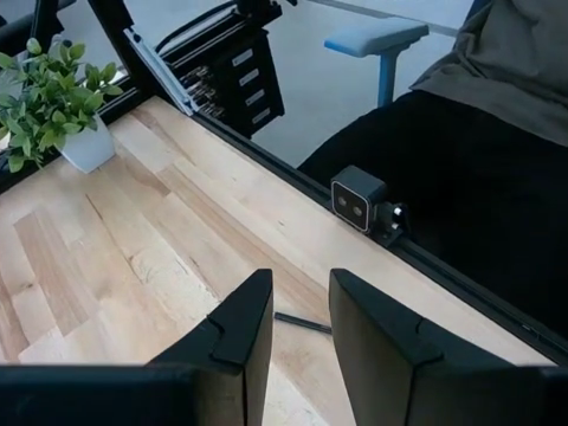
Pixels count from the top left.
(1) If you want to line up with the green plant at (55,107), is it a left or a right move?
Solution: left
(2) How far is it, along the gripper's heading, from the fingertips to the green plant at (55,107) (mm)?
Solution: 356
